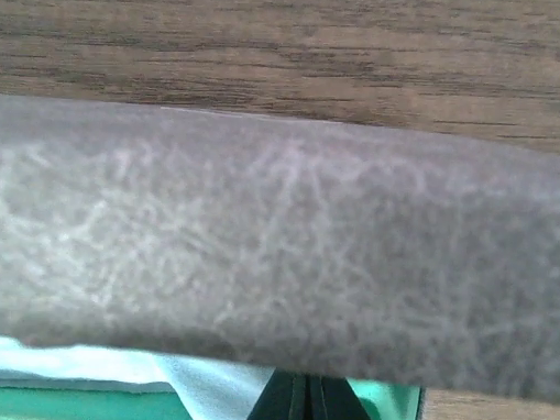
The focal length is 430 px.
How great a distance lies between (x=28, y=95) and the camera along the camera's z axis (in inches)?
4.59

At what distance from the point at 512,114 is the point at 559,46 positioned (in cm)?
1.9

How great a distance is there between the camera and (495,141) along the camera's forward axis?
0.106m

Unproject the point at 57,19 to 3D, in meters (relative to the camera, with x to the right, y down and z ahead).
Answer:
(-0.057, -0.049, 0.114)

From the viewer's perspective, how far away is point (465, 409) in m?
0.114

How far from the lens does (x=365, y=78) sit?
10.8 cm

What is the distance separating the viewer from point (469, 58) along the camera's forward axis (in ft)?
0.343

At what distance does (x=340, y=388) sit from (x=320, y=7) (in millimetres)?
88

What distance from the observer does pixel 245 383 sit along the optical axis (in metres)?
0.105

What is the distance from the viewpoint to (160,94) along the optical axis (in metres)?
0.113

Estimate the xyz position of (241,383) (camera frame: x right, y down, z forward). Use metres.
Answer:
(-0.010, 0.043, 0.106)

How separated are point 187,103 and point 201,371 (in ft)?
0.226

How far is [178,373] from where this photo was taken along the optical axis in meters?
0.112

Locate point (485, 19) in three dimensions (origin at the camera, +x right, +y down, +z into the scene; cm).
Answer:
(5.0, -4.6, 10.3)

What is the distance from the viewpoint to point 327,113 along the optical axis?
0.359 feet

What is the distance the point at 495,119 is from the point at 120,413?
122 mm

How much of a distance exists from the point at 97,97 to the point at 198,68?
0.091 feet
